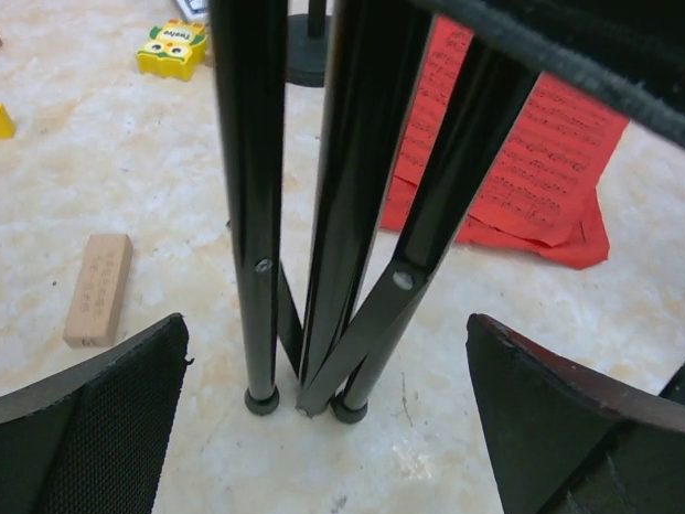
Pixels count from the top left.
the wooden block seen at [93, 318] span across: 2.8 centimeters.
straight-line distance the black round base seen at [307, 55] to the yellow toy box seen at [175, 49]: 12.0 centimeters.
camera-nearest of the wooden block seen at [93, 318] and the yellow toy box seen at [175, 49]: The wooden block.
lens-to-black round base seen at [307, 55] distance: 44.5 centimeters.
